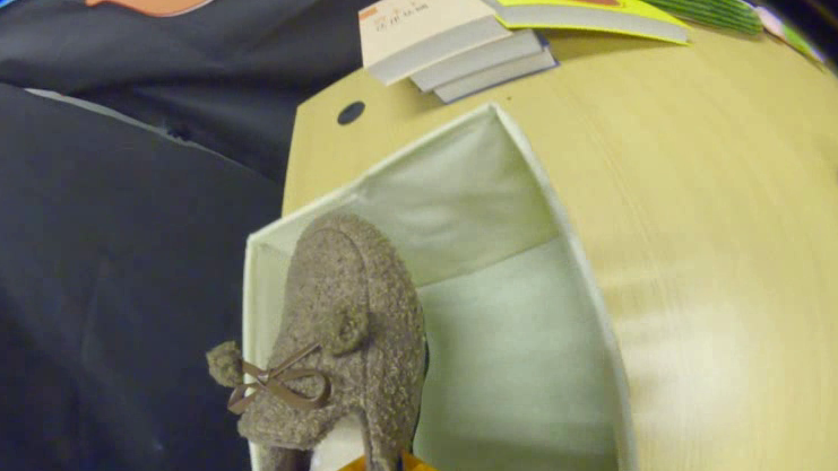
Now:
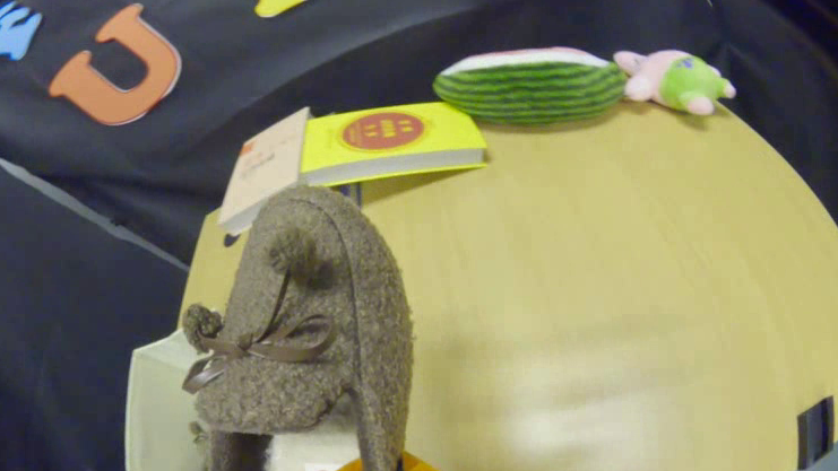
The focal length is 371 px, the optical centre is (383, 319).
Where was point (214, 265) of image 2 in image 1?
[323, 153]
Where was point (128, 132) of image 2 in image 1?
[193, 20]
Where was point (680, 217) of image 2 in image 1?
out of view
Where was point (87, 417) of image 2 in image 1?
[152, 377]
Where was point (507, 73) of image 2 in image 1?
out of view
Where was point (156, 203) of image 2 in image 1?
[230, 104]
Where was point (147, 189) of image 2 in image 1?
[217, 84]
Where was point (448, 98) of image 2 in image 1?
out of view
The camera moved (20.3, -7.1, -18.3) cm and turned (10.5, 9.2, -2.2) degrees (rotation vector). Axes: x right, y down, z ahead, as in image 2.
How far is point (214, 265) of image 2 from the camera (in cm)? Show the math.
Match in image 1: (323, 153)
Lens distortion: too large to triangulate
Depth ~ 72.6 cm
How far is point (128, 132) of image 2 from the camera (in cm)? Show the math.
Match in image 1: (193, 20)
Lens distortion: too large to triangulate
Depth ~ 58.9 cm
